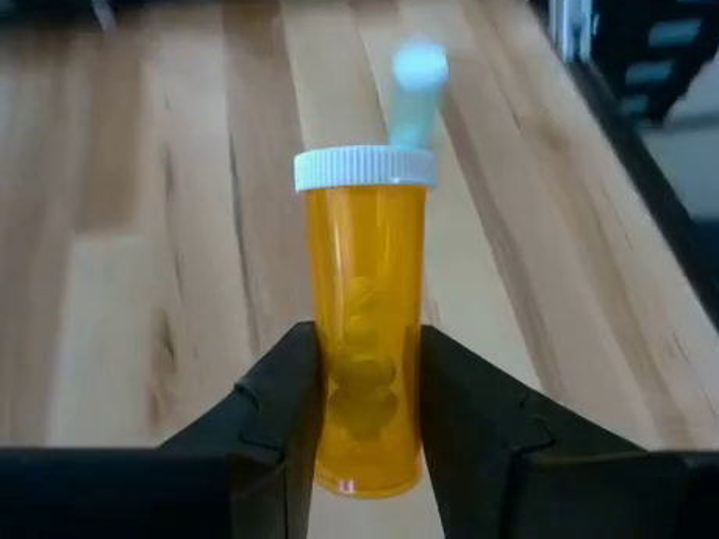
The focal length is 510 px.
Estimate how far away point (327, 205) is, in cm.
8.9
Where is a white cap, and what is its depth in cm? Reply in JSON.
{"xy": [363, 167], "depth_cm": 8.6}
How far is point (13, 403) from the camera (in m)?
0.225
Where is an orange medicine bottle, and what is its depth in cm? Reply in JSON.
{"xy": [363, 314], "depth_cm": 8.9}
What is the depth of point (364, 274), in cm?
8.9
